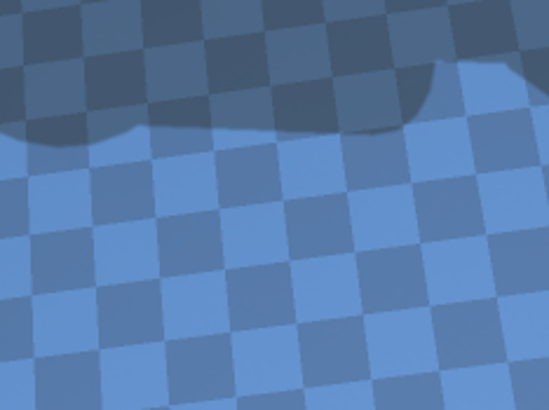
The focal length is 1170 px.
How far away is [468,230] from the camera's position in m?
0.18

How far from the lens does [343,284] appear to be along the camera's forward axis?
0.18 meters

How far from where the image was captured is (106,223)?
0.19 m

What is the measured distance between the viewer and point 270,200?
0.19 meters

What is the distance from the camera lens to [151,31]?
204mm

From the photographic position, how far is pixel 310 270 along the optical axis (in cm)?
18.4
